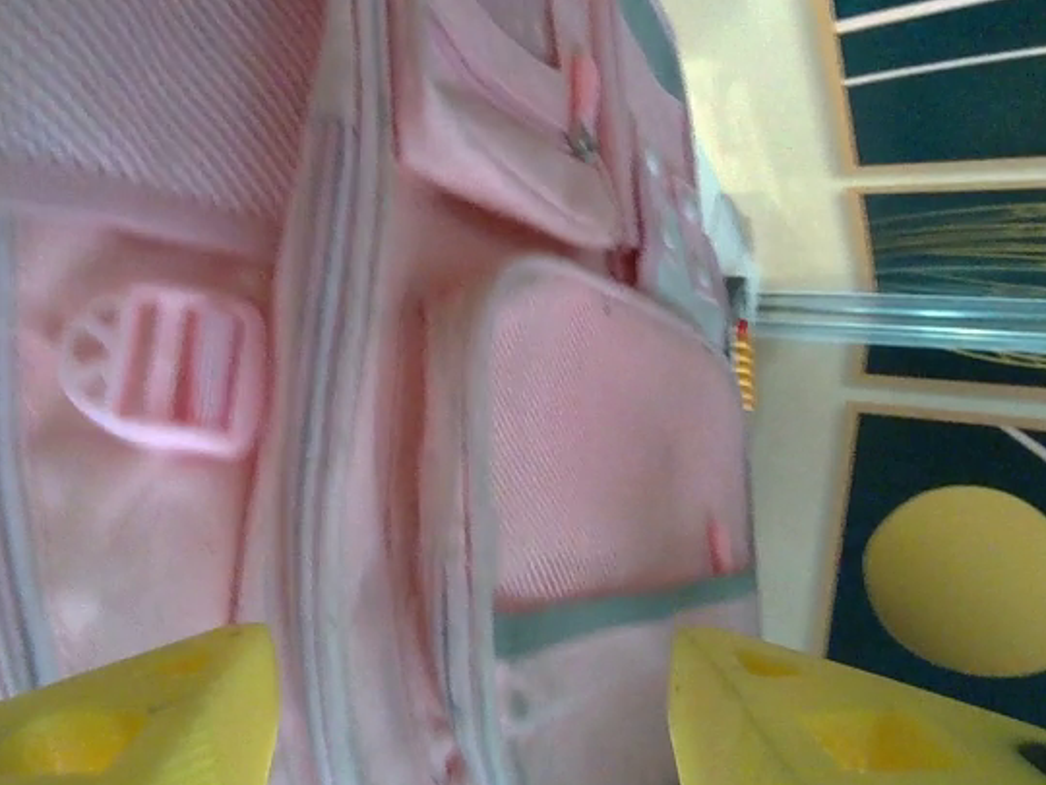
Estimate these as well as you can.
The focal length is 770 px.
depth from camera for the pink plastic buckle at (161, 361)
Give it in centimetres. The camera is 15.9 centimetres from the pink plastic buckle at (161, 361).
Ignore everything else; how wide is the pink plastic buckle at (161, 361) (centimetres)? That'd be about 4.2 centimetres.
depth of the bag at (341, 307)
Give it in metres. Roughly 0.167 metres from the viewpoint.
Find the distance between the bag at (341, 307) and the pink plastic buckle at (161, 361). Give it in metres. That's roughly 0.039 metres.
